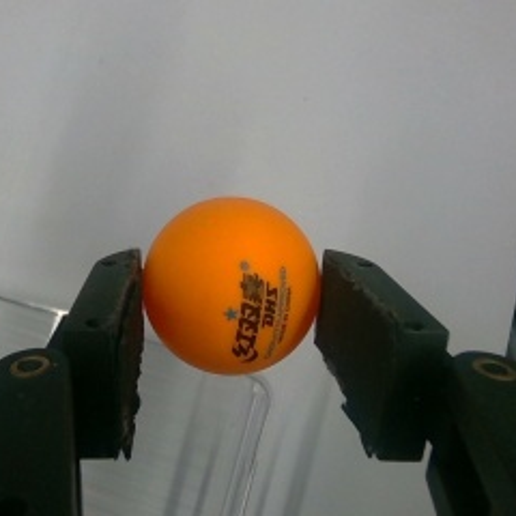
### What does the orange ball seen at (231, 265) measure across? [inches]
1.3 in

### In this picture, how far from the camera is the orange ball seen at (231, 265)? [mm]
79 mm

